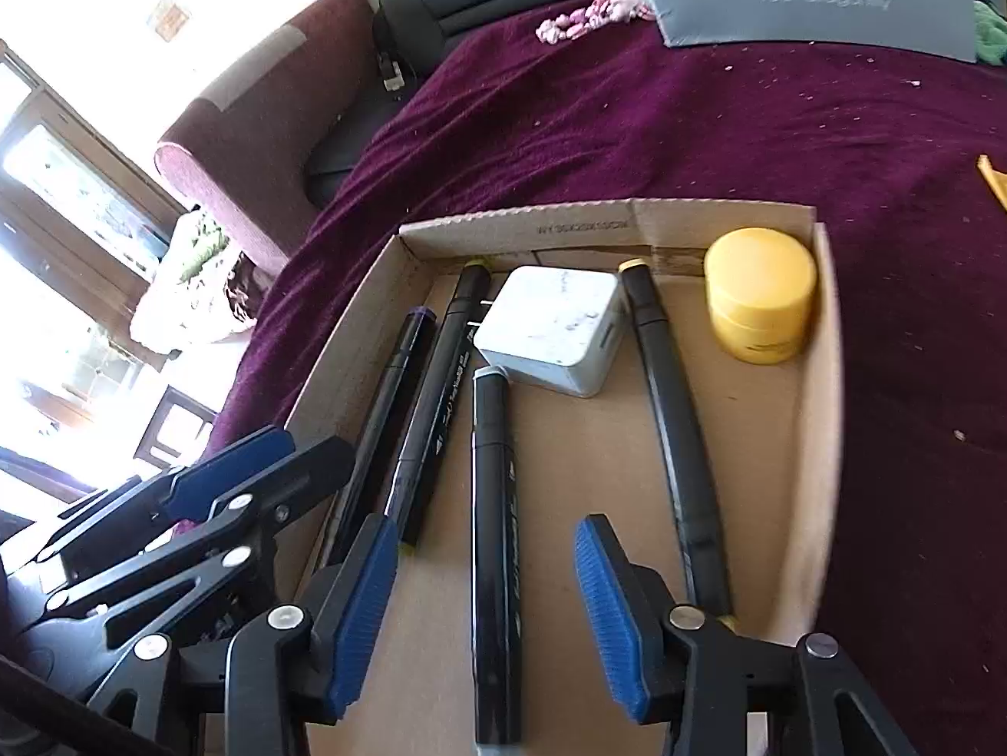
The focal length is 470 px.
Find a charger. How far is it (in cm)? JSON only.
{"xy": [554, 339], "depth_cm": 16.7}
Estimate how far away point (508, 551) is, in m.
0.151
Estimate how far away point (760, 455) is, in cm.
13.7
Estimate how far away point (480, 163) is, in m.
0.292
